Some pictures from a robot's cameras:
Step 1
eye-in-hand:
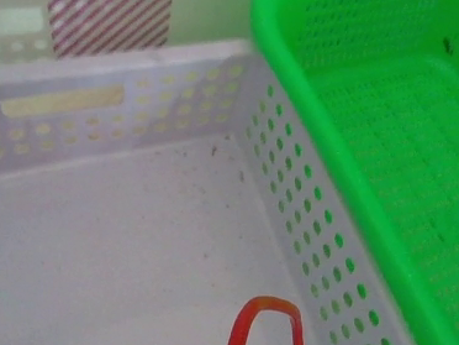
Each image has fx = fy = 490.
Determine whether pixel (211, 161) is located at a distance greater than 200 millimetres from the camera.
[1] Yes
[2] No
1
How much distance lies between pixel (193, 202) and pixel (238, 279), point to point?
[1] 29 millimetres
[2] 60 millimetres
2
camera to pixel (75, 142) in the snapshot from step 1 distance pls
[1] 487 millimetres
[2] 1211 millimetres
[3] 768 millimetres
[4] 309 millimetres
4
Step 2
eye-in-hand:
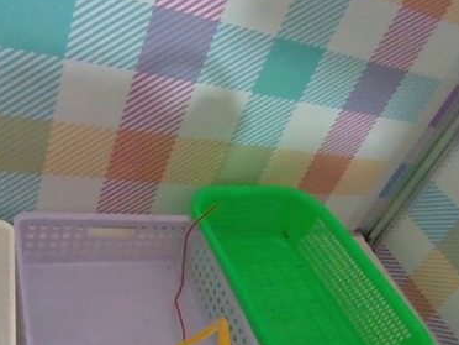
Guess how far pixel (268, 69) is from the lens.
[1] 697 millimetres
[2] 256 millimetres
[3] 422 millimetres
1
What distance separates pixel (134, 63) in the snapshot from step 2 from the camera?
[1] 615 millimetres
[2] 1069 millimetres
1
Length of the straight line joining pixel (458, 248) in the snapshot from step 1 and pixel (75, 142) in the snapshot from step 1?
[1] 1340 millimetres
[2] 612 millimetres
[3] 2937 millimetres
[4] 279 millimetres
4
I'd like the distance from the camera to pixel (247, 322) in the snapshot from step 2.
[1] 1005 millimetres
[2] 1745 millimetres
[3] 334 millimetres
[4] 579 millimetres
4
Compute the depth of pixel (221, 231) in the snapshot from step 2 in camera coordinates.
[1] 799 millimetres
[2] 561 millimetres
1
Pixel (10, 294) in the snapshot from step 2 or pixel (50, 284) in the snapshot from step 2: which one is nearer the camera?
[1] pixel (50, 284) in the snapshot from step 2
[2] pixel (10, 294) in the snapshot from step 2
2
